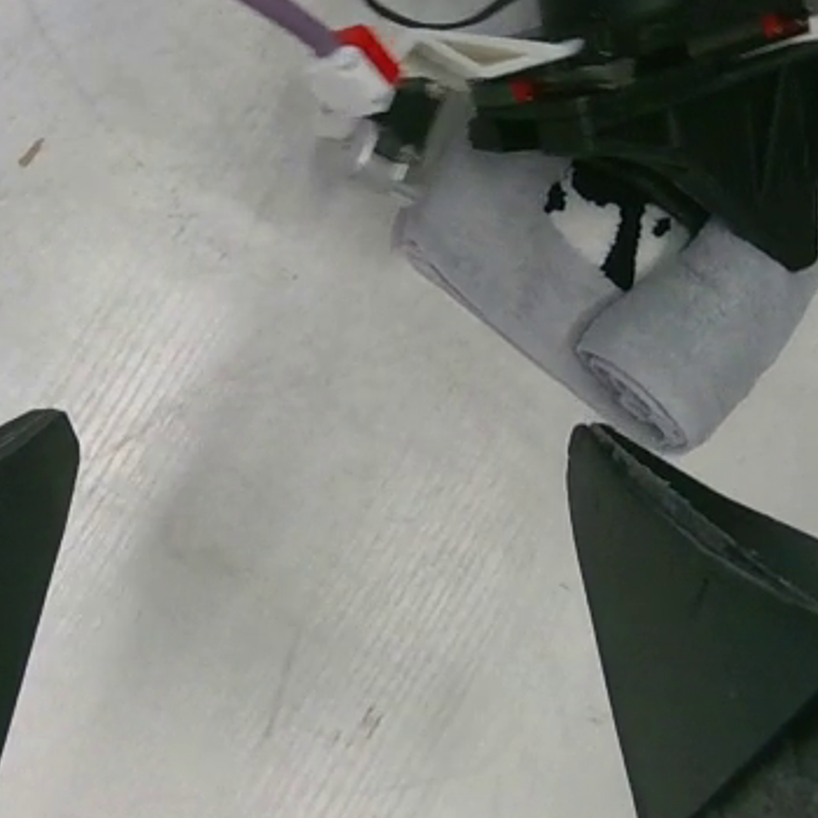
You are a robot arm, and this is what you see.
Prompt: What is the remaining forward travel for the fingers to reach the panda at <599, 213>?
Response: 18.1 cm.

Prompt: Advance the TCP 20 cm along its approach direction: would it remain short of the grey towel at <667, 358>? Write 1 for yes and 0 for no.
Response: 0

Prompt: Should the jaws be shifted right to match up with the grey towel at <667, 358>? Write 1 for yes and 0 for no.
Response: 1

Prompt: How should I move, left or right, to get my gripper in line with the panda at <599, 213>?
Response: Right.

